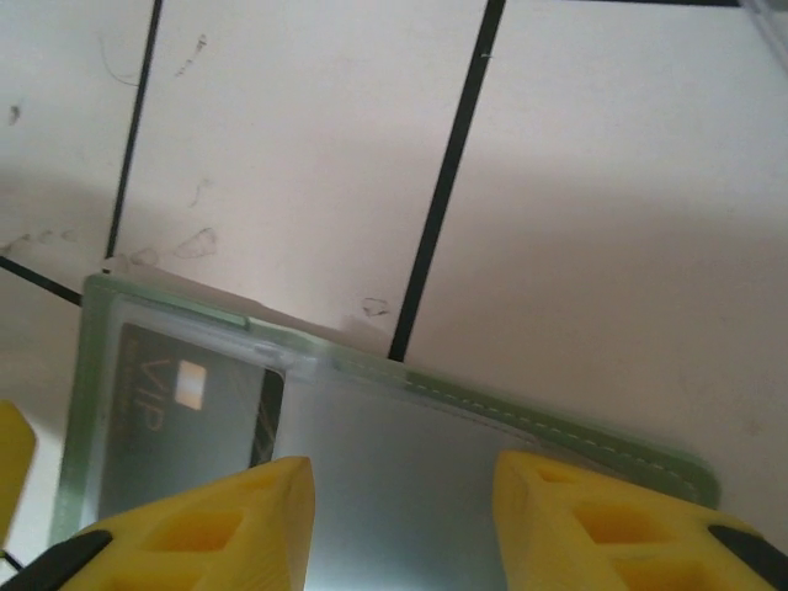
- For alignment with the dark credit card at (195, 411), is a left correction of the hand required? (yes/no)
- yes
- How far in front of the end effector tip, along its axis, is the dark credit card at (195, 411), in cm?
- 3.5 centimetres
